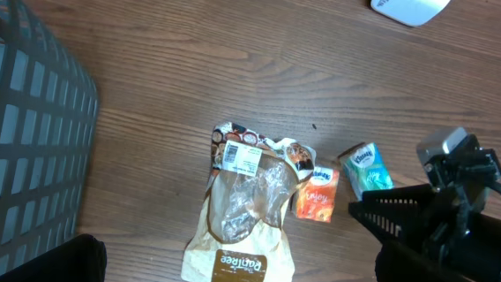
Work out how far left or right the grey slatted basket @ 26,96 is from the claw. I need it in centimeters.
15.4 left
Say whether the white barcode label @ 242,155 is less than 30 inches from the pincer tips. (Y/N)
Y
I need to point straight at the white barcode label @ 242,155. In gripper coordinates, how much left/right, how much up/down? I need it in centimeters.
0.4 right and 10.0 down
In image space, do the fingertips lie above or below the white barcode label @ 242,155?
below
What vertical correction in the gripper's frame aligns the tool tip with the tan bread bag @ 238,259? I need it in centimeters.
21.9 down
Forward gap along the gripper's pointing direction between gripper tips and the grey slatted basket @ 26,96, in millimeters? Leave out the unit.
131
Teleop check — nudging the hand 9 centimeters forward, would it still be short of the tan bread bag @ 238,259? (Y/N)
Y
